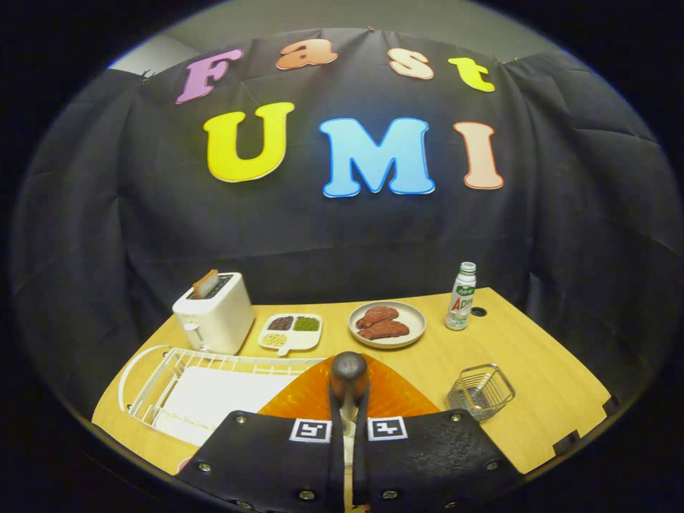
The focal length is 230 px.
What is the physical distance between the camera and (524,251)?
77.8 centimetres

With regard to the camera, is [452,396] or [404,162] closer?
[452,396]

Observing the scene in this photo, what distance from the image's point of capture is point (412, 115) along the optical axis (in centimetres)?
63.1

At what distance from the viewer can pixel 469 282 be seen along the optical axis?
1.547 ft

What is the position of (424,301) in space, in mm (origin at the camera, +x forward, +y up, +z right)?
(690, -159, 258)

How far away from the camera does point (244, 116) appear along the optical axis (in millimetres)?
596

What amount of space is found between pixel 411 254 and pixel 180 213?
810 millimetres

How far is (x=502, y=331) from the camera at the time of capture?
469mm

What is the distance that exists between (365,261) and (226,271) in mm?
469

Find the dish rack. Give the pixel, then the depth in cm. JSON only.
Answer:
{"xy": [173, 381], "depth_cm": 32.4}

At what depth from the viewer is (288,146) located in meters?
0.644

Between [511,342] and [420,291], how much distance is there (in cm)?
40.6

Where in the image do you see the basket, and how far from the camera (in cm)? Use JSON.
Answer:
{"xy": [481, 390], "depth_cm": 28.2}

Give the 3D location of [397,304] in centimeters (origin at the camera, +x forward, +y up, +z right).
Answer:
(63.6, -15.6, 15.6)

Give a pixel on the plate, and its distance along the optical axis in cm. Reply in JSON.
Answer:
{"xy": [387, 326], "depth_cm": 54.3}

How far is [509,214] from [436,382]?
0.769 m

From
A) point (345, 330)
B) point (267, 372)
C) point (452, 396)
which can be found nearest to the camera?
point (452, 396)

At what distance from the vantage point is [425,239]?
74.7cm

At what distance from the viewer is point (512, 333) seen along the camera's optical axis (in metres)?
0.453

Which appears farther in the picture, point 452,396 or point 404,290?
point 404,290

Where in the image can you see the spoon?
[348,377]
